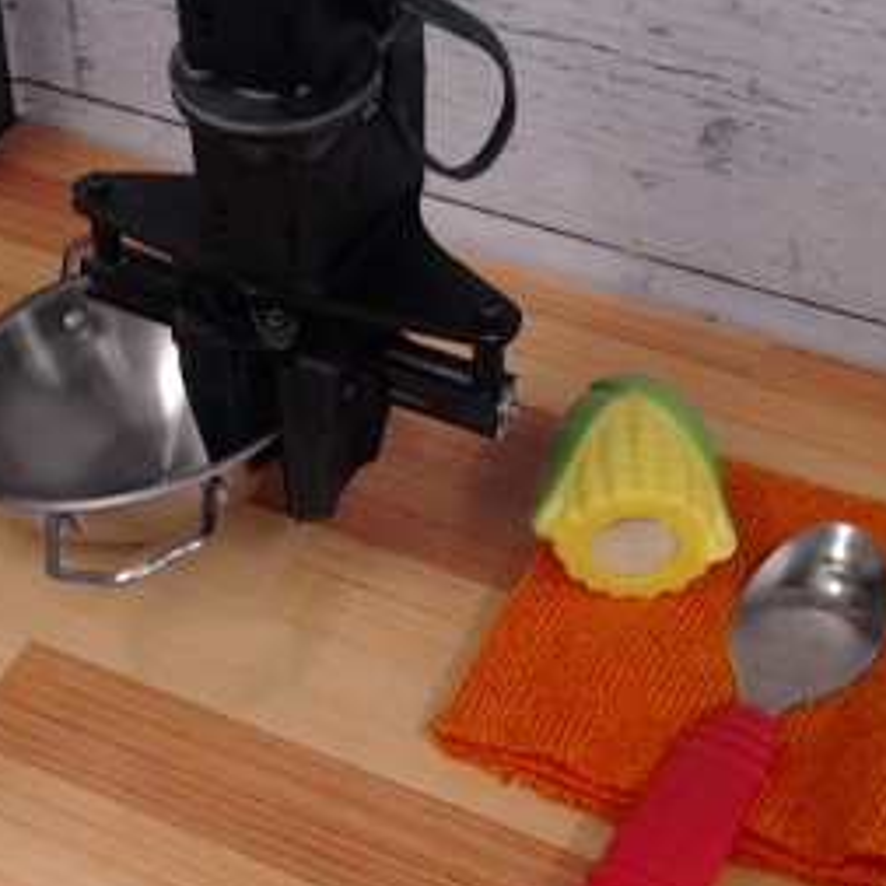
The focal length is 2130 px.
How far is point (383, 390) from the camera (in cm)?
44.2
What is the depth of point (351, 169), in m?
0.417
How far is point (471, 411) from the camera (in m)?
0.432
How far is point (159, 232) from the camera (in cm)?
44.1
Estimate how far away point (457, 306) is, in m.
0.420
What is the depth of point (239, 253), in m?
0.426
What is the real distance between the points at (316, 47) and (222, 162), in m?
0.036
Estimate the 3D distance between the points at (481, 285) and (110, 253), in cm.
8.7
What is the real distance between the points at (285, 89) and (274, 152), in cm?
1.4
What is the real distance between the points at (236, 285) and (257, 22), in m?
0.062
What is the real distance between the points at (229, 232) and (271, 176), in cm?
2.0
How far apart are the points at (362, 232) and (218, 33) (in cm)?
5.8
